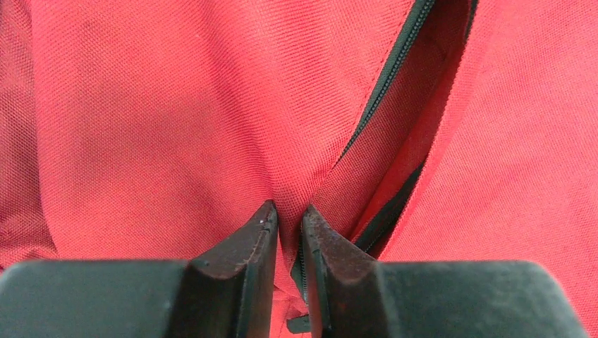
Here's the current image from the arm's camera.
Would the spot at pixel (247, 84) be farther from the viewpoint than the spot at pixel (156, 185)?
No.
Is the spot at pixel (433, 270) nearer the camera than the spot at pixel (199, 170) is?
Yes.
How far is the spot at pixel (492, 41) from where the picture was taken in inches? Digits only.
5.4
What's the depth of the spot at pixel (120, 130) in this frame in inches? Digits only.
5.5
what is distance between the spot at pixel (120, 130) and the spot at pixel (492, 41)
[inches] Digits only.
7.0
